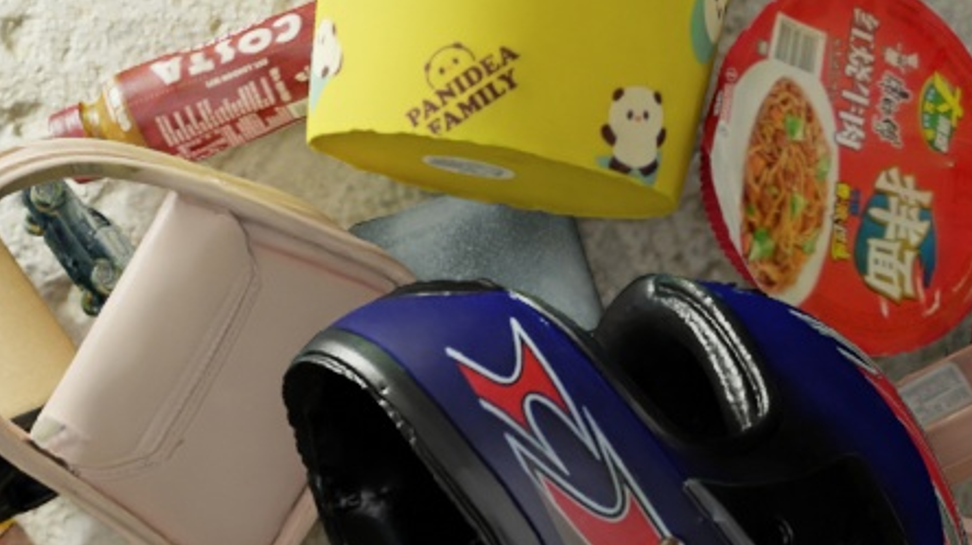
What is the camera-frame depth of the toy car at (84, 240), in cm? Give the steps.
Opposite edges: (27, 189), (105, 304)
Physical size parallel to the image plane ≈ 7.3 cm
Apparent size = √((105 − 27)² + (304 − 189)²) = 139 px
Focal length ≈ 2010 px
Depth = focal length × physical size / apparent size = 2010 × 7.3 / 139 = 105.6 cm
